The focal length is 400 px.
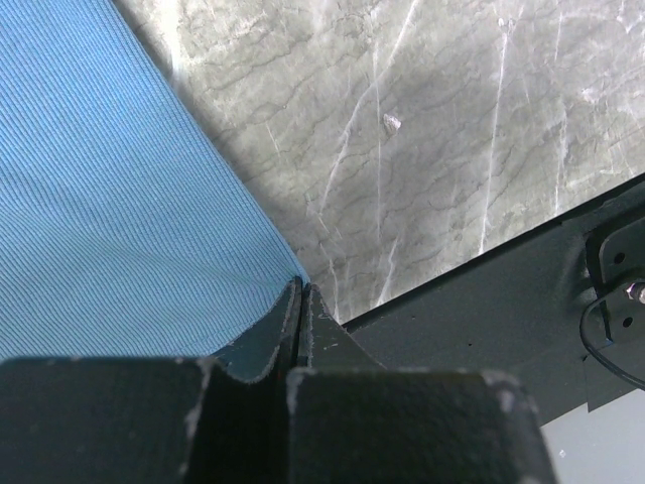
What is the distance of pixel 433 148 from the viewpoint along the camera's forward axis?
6.45 inches

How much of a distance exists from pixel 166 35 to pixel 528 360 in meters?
0.22

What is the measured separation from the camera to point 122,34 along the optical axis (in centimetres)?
12.7

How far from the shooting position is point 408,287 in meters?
0.18

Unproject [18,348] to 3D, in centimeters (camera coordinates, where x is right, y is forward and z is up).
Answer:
(-12.0, 15.5, -4.1)

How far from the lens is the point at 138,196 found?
0.14m

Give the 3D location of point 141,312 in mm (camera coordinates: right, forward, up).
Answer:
(-73, 159, -27)

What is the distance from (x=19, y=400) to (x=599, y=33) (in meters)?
0.22

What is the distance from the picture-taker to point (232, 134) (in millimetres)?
147

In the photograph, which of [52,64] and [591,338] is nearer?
[52,64]

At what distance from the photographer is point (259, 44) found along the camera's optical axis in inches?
5.47

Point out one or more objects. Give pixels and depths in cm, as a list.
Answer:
- black base rail [484, 303]: 19.2 cm

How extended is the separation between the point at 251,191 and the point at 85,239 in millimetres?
64

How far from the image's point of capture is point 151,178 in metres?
0.14

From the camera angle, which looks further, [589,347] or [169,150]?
[589,347]

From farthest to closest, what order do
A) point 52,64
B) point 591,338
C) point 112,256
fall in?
point 591,338
point 112,256
point 52,64

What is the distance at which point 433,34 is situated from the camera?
15.0 centimetres

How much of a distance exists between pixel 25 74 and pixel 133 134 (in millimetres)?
36
